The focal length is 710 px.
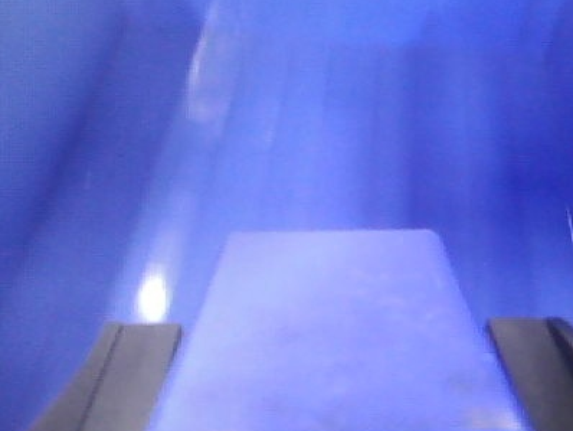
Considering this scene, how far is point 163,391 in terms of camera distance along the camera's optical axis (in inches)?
3.48

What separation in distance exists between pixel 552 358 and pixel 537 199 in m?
0.356

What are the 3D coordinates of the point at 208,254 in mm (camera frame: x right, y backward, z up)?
(-44, -408, -22)

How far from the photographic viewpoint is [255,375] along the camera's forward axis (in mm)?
86

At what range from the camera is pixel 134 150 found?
45.9cm

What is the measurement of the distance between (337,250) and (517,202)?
34.3 centimetres

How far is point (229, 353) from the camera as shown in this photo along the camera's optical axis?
0.091m

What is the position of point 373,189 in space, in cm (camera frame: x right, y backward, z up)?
(5.4, -43.7, 1.6)

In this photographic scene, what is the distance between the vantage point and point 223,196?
1.424ft

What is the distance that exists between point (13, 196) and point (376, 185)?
20.5 centimetres

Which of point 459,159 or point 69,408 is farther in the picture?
point 459,159

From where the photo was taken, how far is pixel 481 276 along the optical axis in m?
0.397

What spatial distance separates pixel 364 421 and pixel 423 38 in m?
0.459

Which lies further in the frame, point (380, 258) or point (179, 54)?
point (179, 54)

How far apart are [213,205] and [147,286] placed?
64 millimetres

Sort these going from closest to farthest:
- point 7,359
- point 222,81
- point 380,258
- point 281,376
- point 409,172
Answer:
point 281,376 < point 380,258 < point 7,359 < point 409,172 < point 222,81

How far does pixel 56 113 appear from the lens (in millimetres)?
421

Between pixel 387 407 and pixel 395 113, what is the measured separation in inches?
16.25

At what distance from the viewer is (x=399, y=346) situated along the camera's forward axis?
0.091 metres

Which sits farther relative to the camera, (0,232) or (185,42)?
(185,42)

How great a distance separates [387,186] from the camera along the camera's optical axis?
0.439m

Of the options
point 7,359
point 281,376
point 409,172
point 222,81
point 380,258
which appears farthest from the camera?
point 222,81

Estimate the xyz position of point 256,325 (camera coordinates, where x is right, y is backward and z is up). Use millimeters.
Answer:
(-4, -96, -15)
